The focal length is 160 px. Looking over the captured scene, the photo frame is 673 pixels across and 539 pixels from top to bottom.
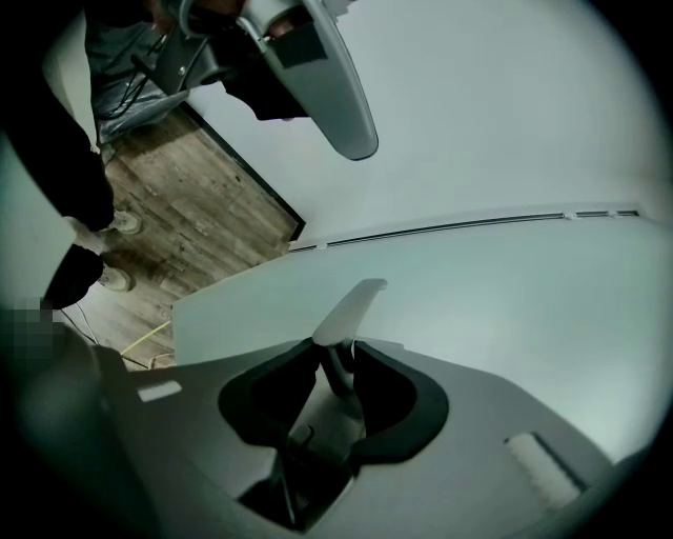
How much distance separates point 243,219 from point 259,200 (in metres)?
0.19

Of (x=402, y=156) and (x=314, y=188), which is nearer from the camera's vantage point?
(x=402, y=156)

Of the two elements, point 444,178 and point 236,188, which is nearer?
point 444,178

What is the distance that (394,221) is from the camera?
783 millimetres

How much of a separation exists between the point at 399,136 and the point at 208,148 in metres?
1.10

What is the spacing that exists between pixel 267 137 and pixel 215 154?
389mm

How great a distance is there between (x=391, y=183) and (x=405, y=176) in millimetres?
76

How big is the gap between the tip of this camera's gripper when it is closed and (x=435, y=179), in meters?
0.80

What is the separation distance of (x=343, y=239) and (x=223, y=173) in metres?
0.89

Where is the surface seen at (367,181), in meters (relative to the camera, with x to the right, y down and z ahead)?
(0.157, -0.436, 0.747)

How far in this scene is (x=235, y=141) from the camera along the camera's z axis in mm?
752

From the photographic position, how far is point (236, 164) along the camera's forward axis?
863mm

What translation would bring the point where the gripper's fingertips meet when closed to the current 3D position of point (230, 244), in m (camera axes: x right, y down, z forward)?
(-0.650, -0.189, 0.767)

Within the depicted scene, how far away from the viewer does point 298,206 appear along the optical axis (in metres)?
1.11

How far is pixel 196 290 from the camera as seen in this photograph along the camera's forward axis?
0.70m

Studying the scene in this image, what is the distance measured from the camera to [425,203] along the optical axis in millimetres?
669

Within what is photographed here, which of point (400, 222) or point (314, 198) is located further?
point (314, 198)

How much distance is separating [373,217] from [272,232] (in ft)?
2.40

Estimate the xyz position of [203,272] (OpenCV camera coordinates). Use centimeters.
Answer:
(-75.0, 3.0, 73.9)

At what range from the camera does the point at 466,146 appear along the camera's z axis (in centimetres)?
44.2

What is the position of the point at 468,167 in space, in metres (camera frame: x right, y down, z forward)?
(0.560, -0.420, 0.493)

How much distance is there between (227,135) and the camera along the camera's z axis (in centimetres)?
71.0

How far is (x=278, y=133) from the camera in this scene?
2.205 feet

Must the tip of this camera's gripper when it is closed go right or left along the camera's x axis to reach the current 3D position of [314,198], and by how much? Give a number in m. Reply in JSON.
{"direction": "left", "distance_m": 0.137}
